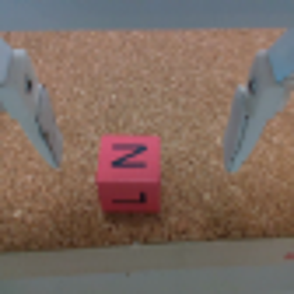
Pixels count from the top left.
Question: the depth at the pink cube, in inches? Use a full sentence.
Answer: From where the picture was taken, the pink cube is about 7.7 inches away.

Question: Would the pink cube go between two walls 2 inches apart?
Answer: Yes

